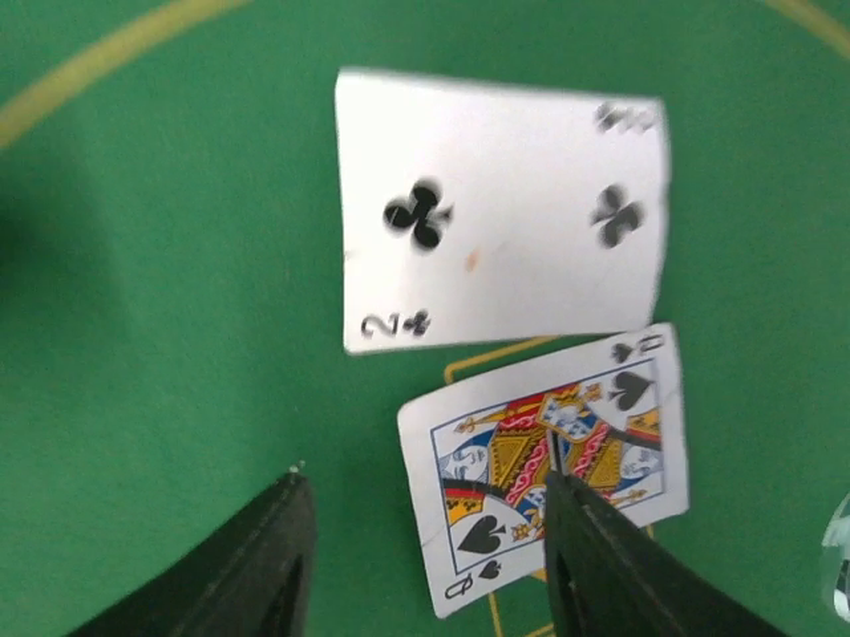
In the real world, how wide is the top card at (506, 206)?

roughly 6.0 centimeters

